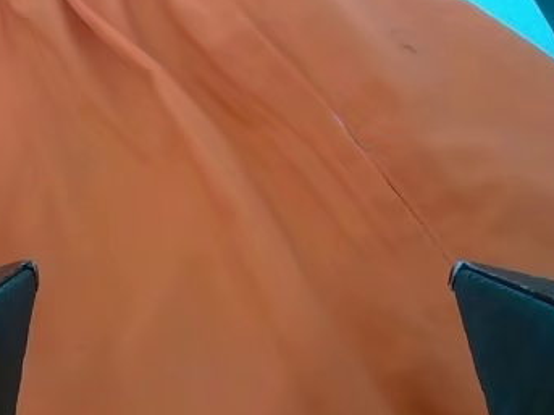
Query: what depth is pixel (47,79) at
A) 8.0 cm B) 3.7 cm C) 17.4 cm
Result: C
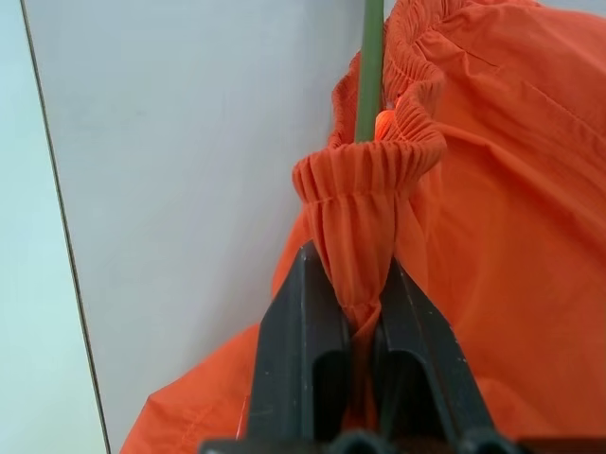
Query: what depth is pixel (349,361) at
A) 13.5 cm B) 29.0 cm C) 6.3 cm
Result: C
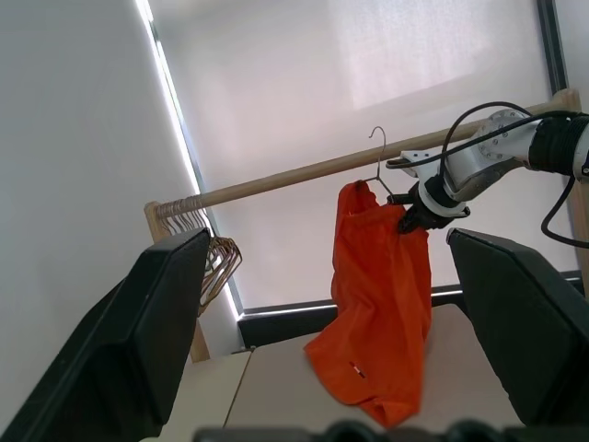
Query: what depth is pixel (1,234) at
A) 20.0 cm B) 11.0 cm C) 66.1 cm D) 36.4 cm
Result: C
